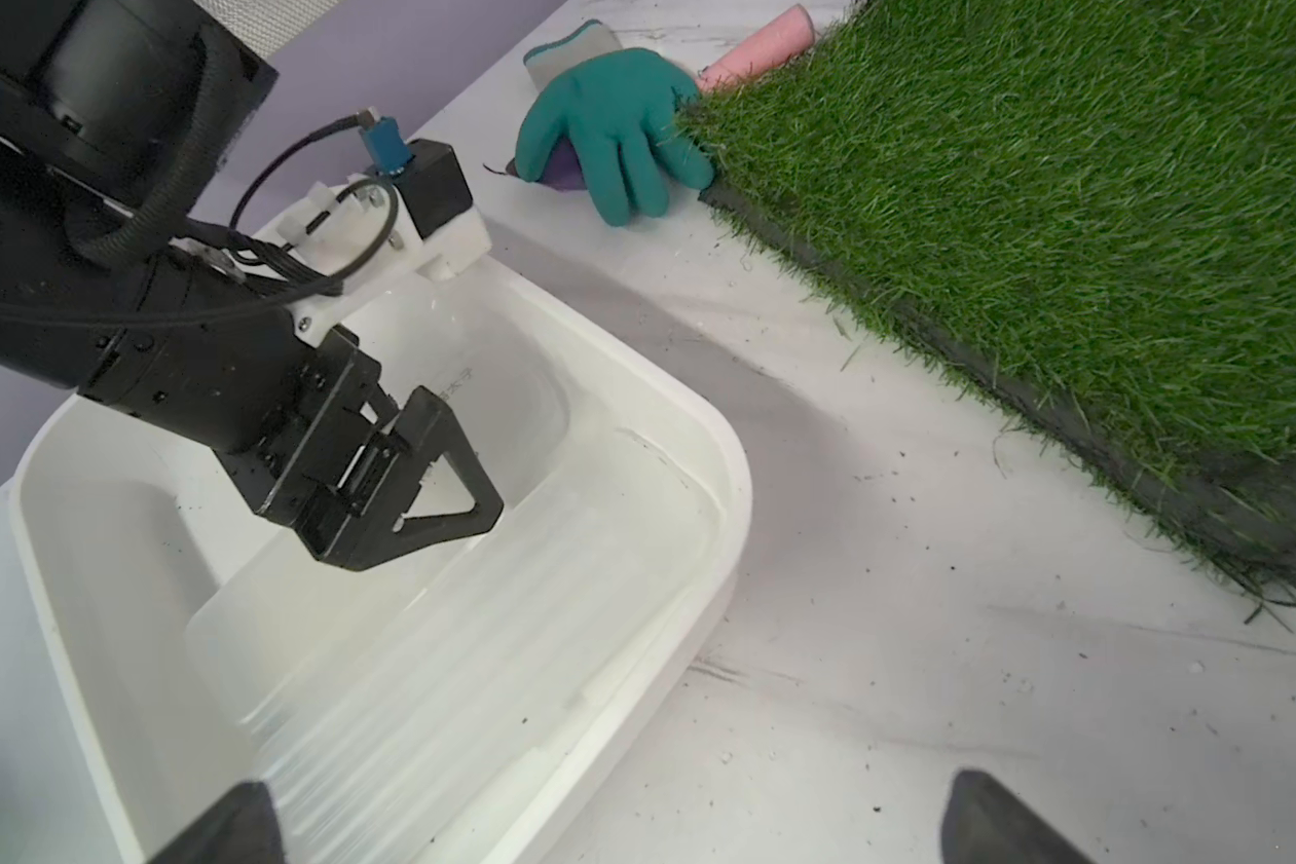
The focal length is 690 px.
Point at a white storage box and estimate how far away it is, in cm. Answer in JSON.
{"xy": [431, 693], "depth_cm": 30.7}
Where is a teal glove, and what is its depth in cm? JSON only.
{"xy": [616, 98], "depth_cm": 46.1}
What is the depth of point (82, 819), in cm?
33.5
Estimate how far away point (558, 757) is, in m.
0.277
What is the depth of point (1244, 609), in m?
0.244
